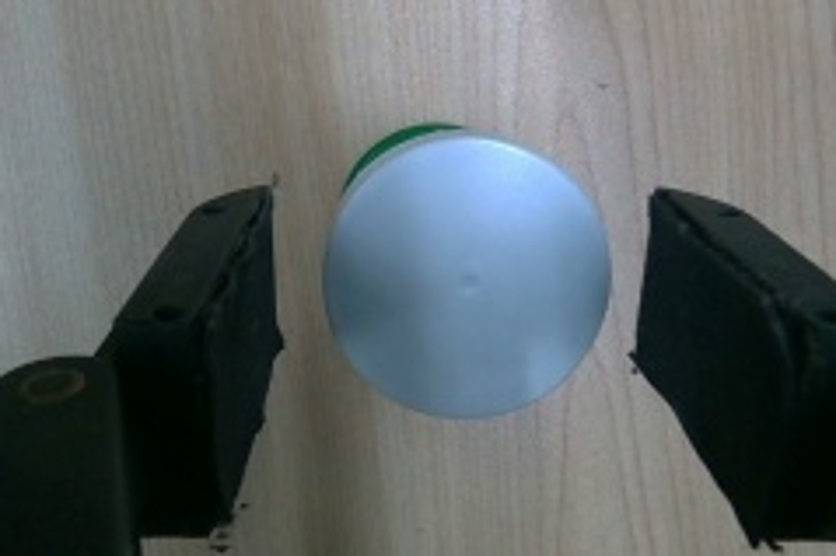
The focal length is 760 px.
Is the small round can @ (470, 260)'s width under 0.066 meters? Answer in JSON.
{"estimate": true}

